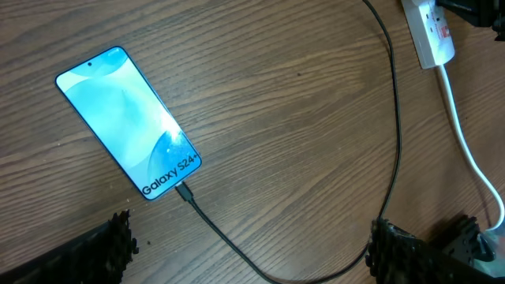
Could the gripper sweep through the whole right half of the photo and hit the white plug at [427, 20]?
yes
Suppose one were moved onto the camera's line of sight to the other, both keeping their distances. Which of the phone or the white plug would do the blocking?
the phone
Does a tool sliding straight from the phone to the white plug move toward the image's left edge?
no
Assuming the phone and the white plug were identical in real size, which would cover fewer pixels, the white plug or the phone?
the white plug
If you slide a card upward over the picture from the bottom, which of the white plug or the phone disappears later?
the white plug
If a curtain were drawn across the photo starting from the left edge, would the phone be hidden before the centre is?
yes
